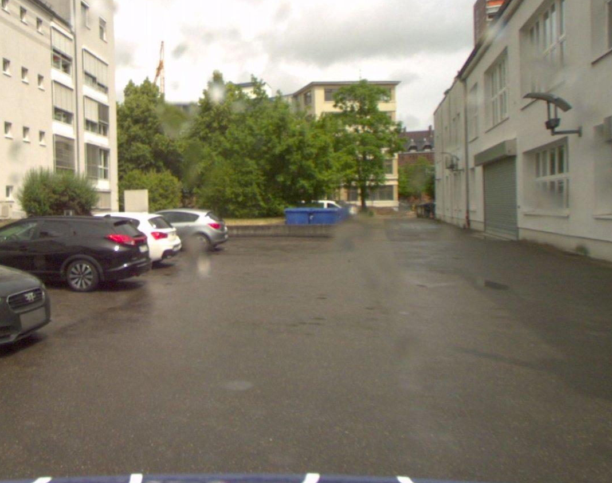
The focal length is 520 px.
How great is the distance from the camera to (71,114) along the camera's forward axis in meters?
28.7

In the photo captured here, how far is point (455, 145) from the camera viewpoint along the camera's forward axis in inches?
1486

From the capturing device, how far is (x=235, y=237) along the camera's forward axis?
23.0 meters

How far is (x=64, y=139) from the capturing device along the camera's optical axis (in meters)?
27.4

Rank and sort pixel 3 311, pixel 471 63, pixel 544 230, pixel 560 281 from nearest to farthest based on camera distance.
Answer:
1. pixel 3 311
2. pixel 560 281
3. pixel 544 230
4. pixel 471 63

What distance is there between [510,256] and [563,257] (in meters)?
1.09

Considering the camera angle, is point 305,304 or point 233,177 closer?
point 305,304

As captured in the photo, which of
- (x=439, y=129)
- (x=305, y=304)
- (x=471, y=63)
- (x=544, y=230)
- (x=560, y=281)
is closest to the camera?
(x=305, y=304)

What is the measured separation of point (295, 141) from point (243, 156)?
426 centimetres

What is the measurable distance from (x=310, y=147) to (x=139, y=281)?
2341 centimetres

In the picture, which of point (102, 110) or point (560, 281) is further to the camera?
point (102, 110)

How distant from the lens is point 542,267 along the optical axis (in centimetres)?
1397

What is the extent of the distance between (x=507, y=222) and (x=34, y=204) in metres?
18.9

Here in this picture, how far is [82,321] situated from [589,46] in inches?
539

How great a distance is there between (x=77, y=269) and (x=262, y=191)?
22619mm

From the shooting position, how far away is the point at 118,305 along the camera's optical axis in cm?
868

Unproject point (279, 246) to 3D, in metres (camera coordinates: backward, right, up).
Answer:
(-20.36, -1.29, -0.20)

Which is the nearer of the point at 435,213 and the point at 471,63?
the point at 471,63

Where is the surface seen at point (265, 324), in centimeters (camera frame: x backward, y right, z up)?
(-754, -67, -116)

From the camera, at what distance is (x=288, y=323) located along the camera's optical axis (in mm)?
7626

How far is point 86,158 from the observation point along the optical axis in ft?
100

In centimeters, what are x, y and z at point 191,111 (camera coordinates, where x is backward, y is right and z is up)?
(-5607, -1292, 1430)

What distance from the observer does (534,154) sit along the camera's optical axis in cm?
2135
